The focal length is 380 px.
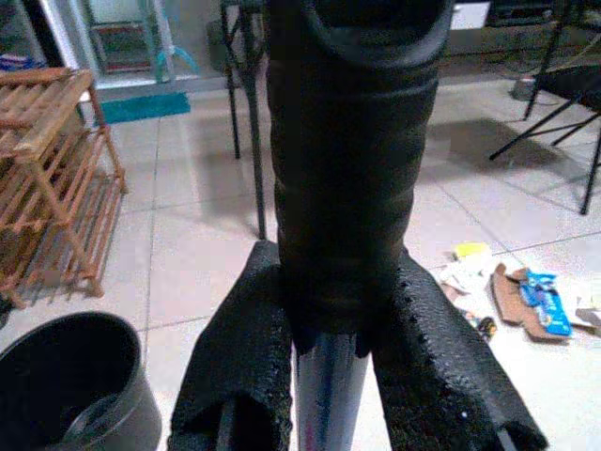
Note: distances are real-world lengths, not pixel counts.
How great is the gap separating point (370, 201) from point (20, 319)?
1261mm

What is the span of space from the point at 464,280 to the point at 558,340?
0.260 metres

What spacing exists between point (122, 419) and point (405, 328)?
0.708 metres

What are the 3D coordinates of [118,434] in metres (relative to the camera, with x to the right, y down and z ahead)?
(-0.302, 0.355, 0.629)

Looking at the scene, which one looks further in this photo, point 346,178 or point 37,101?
point 37,101

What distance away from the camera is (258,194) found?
45.22 inches

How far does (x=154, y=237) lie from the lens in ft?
4.209

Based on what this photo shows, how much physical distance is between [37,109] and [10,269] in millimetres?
439

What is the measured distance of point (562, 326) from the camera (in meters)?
0.946

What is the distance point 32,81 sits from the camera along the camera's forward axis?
1.136m

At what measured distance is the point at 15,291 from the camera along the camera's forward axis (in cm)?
104.4

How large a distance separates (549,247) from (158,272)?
4.091 ft

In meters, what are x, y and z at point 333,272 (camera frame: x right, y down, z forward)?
(0.006, 0.009, 0.064)

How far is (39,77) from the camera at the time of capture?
1.140 meters

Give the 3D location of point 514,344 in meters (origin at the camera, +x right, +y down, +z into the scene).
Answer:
(0.532, 0.307, 0.941)

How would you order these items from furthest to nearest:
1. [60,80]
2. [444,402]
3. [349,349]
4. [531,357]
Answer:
[60,80] > [531,357] > [349,349] > [444,402]

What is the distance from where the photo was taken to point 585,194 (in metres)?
1.425

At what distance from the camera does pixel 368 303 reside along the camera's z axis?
6.9 cm

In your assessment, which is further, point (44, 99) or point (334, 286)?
point (44, 99)

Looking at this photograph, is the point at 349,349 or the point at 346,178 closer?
the point at 346,178

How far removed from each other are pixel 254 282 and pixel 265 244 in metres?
0.018

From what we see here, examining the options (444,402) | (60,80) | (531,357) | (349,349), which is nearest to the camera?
(444,402)

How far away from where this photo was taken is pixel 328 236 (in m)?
0.060
